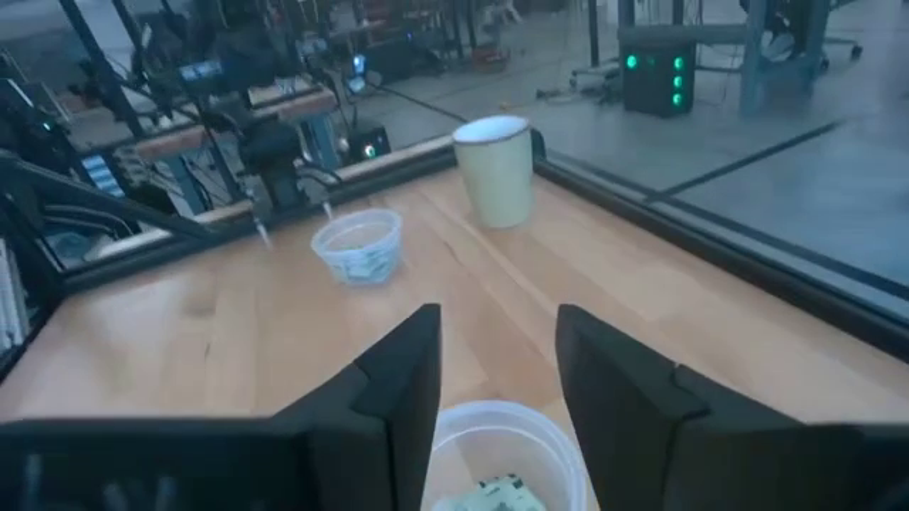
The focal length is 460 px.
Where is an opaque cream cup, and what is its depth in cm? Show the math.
Position in the image: (496, 171)
Edges: (486, 116), (521, 223)
Size in pixels = √((521 − 486)² + (223 − 116)²) = 113 px
Actual size ≈ 13.7 cm
Depth = focal length × actual size ÷ size in pixels = 460 × 13.7 ÷ 113 = 55.8 cm
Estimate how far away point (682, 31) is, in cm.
321.6
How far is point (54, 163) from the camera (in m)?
1.649
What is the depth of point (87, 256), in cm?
75.6
